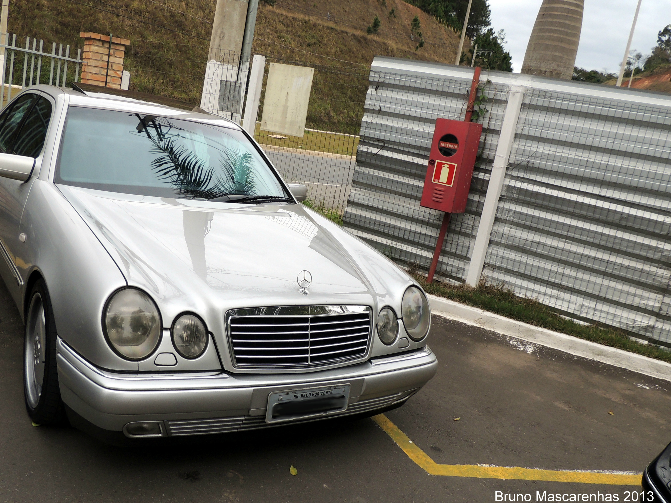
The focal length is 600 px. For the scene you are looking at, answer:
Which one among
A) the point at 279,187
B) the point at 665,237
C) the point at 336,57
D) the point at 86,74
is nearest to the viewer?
the point at 279,187

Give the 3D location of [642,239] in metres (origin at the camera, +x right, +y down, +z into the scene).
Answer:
(2.76, -0.11, 5.55)

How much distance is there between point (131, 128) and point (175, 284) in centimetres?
167

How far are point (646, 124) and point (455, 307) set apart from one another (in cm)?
234

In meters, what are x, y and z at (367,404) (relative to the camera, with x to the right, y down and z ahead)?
(0.15, 0.74, 2.92)

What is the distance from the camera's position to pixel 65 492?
2.45 m

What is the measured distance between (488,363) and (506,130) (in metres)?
2.42

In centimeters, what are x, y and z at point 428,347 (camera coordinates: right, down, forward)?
(53, 55, 345)

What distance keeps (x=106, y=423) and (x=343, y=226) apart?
16.8ft

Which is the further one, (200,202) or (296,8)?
(296,8)

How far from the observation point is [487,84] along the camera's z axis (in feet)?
20.0

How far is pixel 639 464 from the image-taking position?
144 inches

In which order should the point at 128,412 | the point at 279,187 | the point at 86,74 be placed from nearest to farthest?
1. the point at 128,412
2. the point at 279,187
3. the point at 86,74

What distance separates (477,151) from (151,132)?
3483mm

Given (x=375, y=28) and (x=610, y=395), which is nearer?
(x=610, y=395)

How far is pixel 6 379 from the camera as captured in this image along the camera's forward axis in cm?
328

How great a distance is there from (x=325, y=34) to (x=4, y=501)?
54.2m

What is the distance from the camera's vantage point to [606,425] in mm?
4102

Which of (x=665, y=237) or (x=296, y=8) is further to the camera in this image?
(x=296, y=8)

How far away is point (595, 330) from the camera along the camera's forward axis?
5.70 metres

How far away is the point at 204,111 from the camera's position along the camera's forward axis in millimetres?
4494

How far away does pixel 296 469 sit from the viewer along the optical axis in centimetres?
288

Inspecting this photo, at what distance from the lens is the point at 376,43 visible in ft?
191
